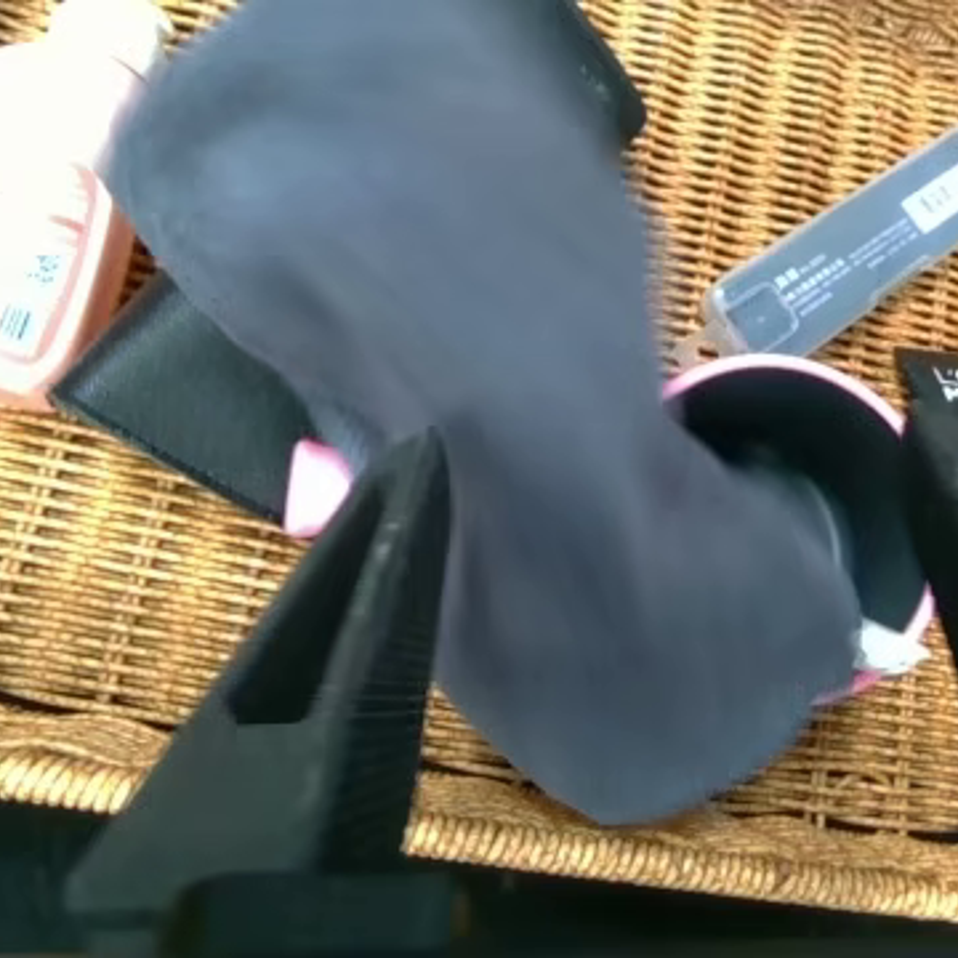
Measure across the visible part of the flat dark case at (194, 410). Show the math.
True size ≈ 5.7 cm
Edges: (105, 333), (286, 490)
Size in the image = √((286 - 105)² + (490 - 333)²) = 240 px
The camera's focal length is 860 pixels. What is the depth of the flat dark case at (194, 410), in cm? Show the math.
Distance = focal length × true size / size in the image = 860 × 5.7 / 240 = 20.4 cm
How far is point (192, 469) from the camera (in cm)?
20.5
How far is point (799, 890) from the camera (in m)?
0.192
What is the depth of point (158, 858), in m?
0.063
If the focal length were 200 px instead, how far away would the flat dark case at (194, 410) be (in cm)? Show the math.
Distance = focal length × true size / size in the image = 200 × 5.7 / 240 = 4.8 cm
